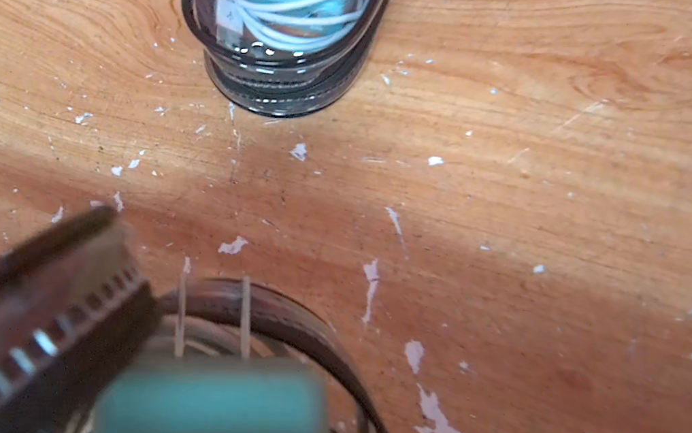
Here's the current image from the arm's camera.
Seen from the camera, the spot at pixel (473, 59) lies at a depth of 20.1cm.
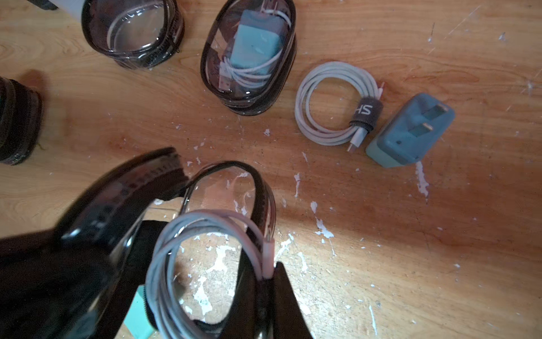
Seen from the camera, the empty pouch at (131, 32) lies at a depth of 24.4cm.
